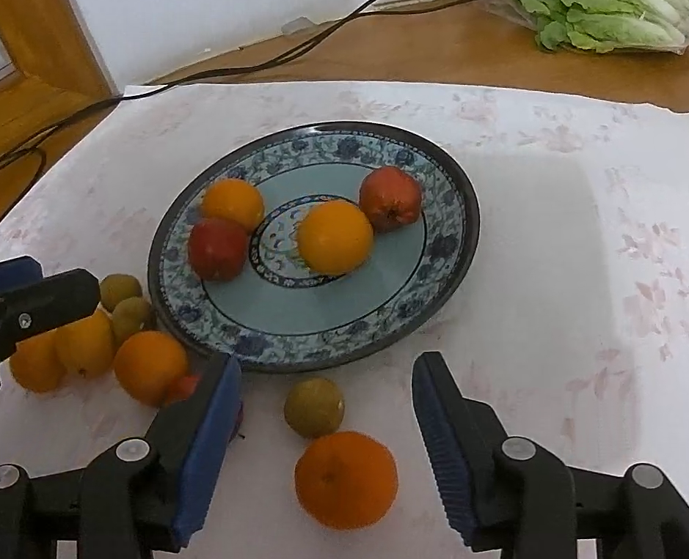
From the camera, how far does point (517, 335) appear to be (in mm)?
188

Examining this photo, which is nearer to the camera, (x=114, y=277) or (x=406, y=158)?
(x=114, y=277)

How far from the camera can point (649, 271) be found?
190 mm

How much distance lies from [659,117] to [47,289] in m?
0.394

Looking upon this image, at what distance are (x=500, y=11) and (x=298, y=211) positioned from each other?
32.1 cm

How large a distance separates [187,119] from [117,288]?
0.215m

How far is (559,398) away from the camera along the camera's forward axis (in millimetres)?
167

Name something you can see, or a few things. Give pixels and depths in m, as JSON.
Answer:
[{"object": "small green fruit", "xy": [315, 406], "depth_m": 0.166}, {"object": "blue patterned plate", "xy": [446, 260], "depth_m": 0.209}, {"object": "white floral cloth", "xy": [658, 343], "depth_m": 0.167}]

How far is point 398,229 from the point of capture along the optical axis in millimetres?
234

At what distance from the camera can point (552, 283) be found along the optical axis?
0.200 m

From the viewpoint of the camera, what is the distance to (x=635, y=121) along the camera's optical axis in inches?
10.56

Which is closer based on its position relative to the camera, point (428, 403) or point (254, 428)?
point (428, 403)

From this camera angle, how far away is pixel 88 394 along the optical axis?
205 mm

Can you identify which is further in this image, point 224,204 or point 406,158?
point 406,158

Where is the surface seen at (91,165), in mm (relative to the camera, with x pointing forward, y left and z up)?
(352, 228, 100)

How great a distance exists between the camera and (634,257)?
0.197m

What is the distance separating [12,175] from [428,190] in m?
0.456

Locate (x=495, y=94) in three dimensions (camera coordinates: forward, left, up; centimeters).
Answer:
(31.3, -11.8, 14.0)
